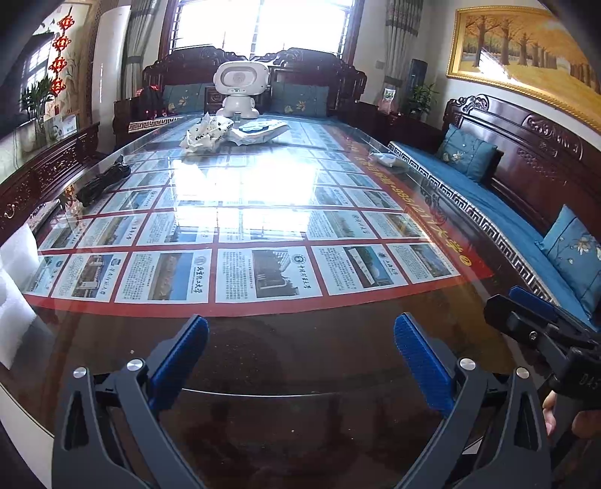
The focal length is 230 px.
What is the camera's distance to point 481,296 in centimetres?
24.3

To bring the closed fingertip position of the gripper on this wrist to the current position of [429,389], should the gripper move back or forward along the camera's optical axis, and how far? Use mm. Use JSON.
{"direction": "back", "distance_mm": 62}

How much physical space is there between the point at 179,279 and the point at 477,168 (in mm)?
1710

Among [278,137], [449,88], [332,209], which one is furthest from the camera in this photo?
[449,88]

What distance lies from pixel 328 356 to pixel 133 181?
0.440m

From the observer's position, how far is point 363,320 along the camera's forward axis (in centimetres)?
20.0

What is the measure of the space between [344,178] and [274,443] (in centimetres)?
46.1

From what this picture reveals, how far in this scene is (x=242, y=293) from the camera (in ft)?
0.666

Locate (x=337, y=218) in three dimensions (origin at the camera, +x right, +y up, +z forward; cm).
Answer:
(5.2, 4.7, 32.9)

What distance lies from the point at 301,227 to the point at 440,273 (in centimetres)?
19.7

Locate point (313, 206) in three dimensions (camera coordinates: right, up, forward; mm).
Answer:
(17, 67, 344)

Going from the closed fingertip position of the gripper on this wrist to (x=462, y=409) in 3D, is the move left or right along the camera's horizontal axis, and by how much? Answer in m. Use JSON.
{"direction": "right", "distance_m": 0.046}

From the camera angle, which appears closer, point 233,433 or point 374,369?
point 233,433

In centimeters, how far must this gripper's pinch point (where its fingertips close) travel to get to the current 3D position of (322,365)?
6.3

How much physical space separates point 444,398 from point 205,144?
0.571m

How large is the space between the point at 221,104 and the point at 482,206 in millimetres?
1764

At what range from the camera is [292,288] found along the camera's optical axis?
0.218 metres

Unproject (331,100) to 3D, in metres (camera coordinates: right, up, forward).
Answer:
(0.279, 1.450, 1.870)

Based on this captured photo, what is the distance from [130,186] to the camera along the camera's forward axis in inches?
12.90

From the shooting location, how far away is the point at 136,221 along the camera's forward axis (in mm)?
254

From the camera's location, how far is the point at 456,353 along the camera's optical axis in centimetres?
17.6

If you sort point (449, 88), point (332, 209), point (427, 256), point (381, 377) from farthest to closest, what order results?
1. point (449, 88)
2. point (332, 209)
3. point (427, 256)
4. point (381, 377)

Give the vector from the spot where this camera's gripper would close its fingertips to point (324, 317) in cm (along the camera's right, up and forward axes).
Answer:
(2.0, -2.3, 6.6)

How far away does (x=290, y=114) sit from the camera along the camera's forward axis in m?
1.796

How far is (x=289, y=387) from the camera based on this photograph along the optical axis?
0.474 ft

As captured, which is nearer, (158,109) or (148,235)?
(148,235)

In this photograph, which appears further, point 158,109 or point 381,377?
point 158,109
